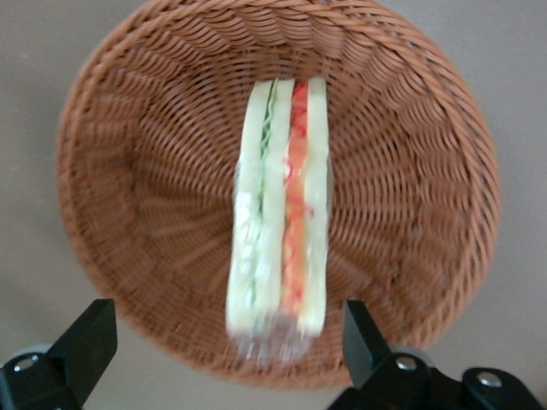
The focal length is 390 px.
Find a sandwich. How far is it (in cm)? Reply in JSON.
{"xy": [278, 206], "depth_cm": 20.6}
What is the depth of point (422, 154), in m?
0.258
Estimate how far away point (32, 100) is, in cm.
31.5
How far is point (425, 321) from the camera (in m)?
0.261
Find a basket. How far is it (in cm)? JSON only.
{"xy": [139, 137], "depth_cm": 29.9}
